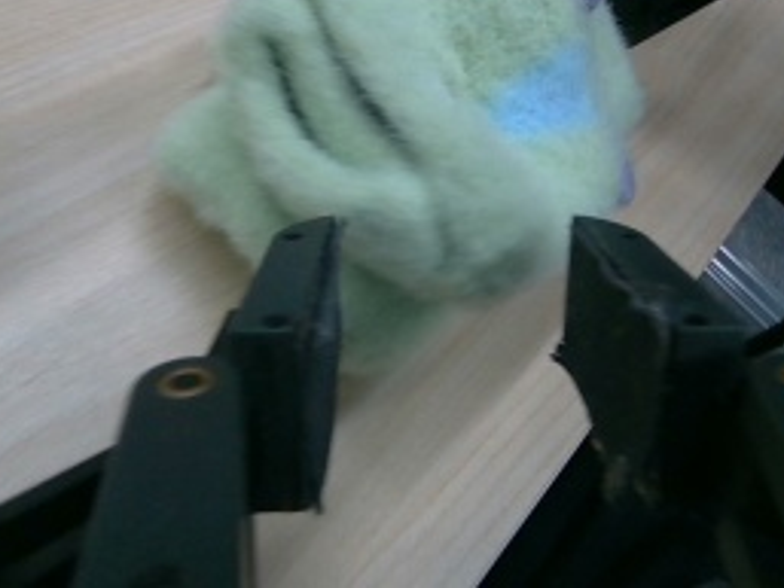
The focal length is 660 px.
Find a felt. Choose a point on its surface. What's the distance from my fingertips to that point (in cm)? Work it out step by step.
Where the fingertips would meet: at (459, 266), depth ≈ 11.4 cm
Felt: at (419, 108), depth ≈ 11.7 cm
Ahead = object depth - fingertip depth = 11.7 - 11.4 = 0.3 cm
Right of the fingertips ≈ -0.7 cm
Down from the fingertips ≈ -2.8 cm
Distance = √(ahead² + right² + down²) = √(0.3² + (-0.7)² + (-2.8)²) = 2.9 cm
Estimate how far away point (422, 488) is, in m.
0.13
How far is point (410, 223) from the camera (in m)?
0.12
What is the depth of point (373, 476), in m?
0.13
